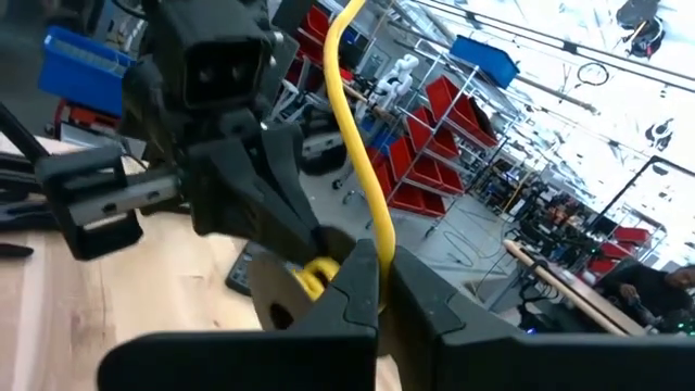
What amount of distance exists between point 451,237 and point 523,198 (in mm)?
1177

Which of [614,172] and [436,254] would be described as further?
[614,172]

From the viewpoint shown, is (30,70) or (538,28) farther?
(538,28)

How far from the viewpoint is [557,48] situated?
342.7cm

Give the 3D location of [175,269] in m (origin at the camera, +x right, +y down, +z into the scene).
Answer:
(-0.276, 0.115, 0.554)

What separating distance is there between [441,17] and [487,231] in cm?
292.3

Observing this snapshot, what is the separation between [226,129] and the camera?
20.4cm

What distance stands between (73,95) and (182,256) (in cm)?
159.4

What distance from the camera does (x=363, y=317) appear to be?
0.062 m

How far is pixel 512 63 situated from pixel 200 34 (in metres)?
3.293

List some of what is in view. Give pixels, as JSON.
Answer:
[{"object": "yellow cord", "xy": [376, 204]}]

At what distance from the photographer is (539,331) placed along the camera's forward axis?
2259mm

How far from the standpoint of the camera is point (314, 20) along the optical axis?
4421 millimetres

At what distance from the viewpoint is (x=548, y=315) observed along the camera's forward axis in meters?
2.304

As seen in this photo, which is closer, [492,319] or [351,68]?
[492,319]

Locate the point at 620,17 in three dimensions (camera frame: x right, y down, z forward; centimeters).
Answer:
(255.8, -169.2, 328.2)

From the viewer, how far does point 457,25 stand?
4334mm

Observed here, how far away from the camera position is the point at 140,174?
0.186 m
